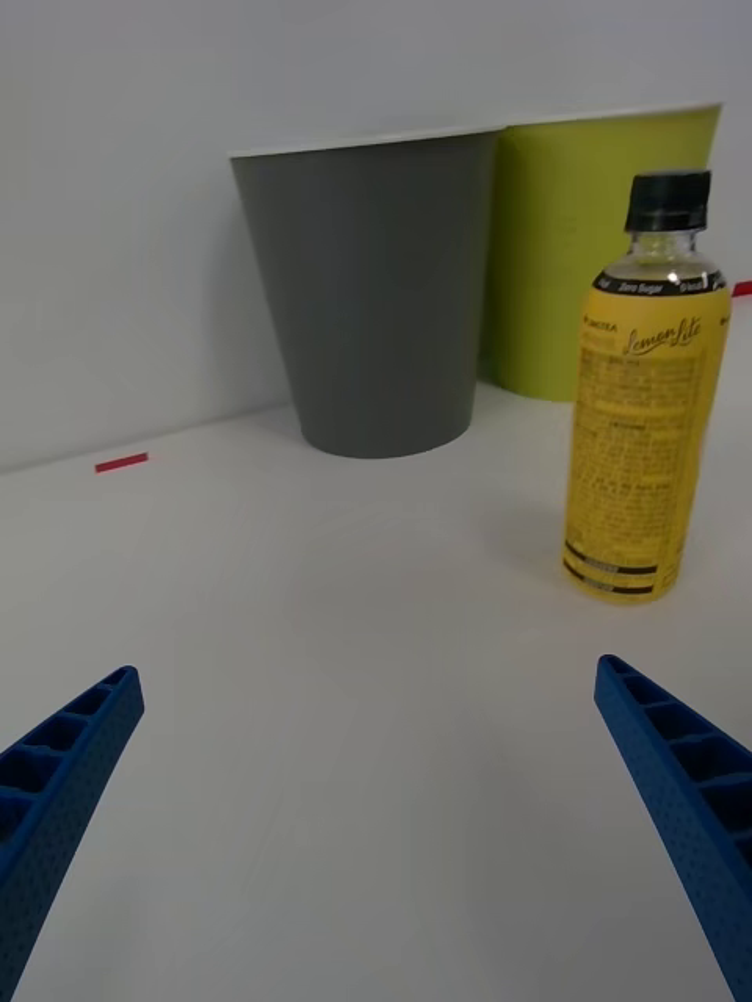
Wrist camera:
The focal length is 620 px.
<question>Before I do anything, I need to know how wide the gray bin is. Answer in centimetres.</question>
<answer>Around 16.8cm</answer>
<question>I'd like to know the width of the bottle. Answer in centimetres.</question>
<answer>Around 5.9cm</answer>
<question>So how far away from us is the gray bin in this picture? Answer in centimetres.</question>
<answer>Around 43.5cm</answer>
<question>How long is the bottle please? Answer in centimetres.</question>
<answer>Around 20.2cm</answer>
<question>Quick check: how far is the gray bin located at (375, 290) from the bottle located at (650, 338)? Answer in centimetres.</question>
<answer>Around 22.6cm</answer>
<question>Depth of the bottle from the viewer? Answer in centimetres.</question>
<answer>Around 25.9cm</answer>
